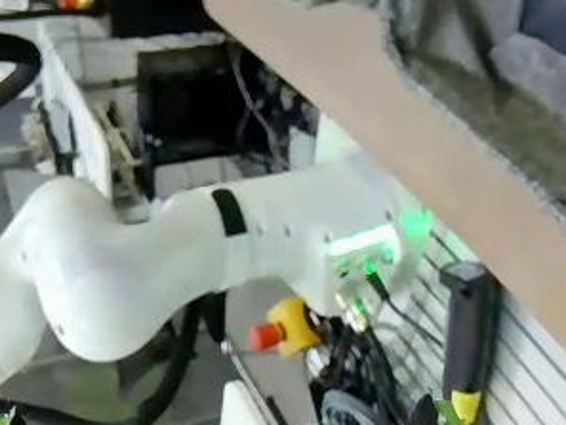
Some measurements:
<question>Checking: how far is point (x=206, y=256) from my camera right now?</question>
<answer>68.8 centimetres</answer>
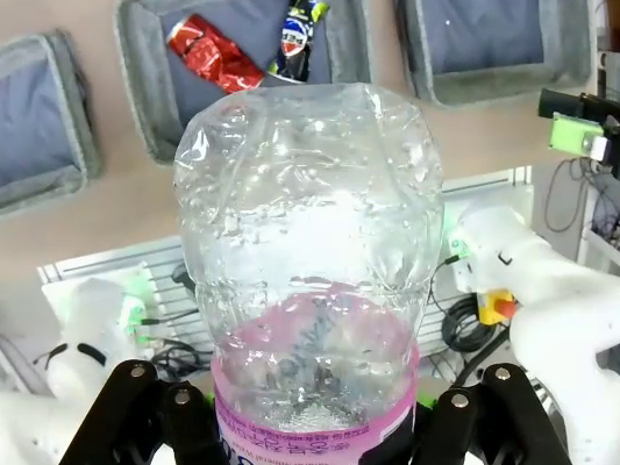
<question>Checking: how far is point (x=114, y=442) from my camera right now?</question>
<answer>8.7 centimetres</answer>
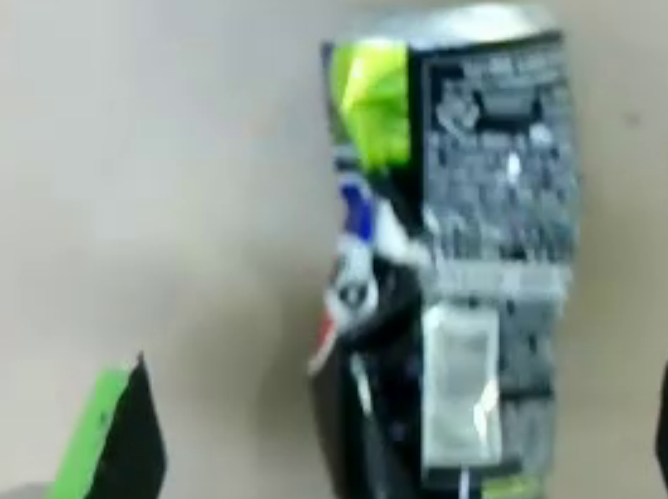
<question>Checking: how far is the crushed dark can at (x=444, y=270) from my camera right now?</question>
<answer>18.6 centimetres</answer>
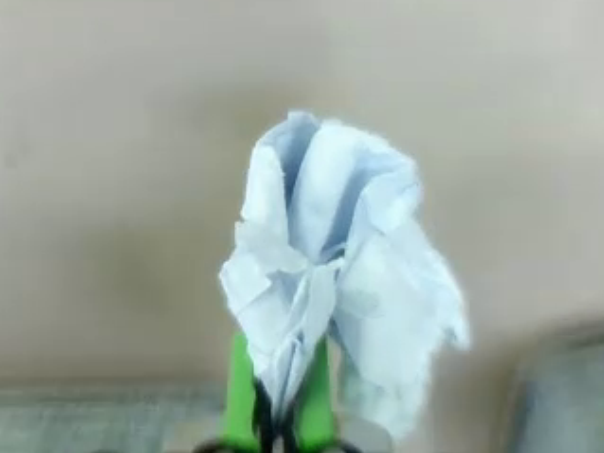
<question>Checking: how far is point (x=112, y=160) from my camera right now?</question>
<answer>21.0 centimetres</answer>
